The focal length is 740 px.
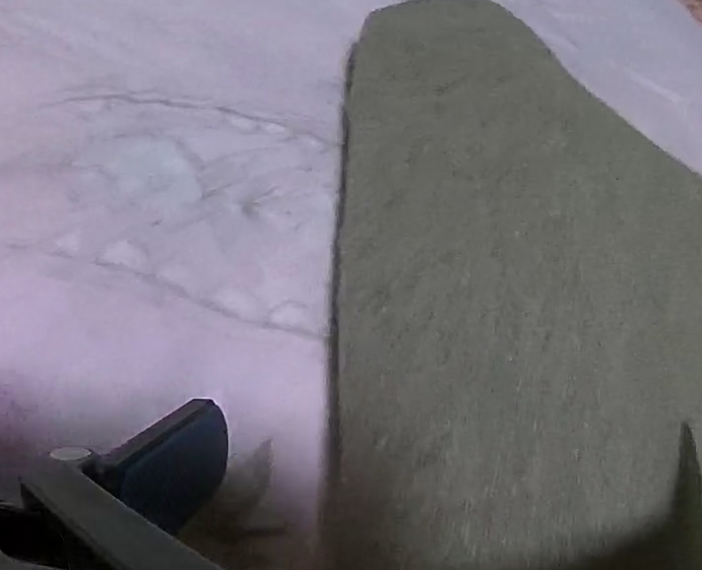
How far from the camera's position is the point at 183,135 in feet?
0.611

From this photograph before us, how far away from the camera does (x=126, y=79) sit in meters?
0.190

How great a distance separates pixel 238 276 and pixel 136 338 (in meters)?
0.031

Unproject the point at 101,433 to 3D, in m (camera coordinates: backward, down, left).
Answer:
(-0.129, 0.027, 0.046)

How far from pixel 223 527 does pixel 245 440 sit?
0.76 inches

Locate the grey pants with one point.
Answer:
(573, 284)

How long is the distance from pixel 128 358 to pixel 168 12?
0.125 meters

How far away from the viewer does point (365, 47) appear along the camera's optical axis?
23.6 centimetres

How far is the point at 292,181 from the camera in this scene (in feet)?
0.632

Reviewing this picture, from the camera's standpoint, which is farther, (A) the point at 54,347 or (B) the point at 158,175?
(B) the point at 158,175

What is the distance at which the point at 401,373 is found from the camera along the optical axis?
160mm

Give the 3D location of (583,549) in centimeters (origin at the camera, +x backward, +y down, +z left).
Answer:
(-14.4, 5.7, -4.7)

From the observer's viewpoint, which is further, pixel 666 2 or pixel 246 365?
pixel 666 2

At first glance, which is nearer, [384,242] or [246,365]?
[246,365]

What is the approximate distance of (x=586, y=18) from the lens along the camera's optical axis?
38.8 centimetres

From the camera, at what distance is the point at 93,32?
0.642ft

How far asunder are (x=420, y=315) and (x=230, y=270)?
4.5 centimetres

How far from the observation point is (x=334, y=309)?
0.172 meters
